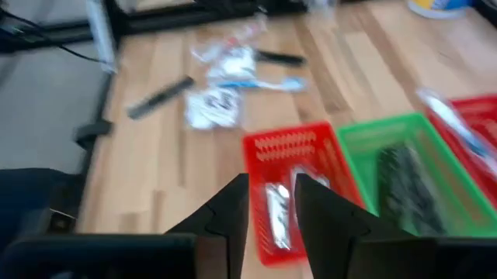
Prompt: The toothbrush at column 292, row 84 is how far from the camera? Tell me briefly.
Response: 42.8 cm.

Prompt: In this image, how far are the gripper's fingertips from the green basket at column 468, row 212? Answer in a sentence.
Response: It measures 27.5 cm.

Prompt: Find the left/right offset of the toothbrush at column 292, row 84 relative to the tips of the gripper. Tell me briefly.
Response: 6.4 cm right.

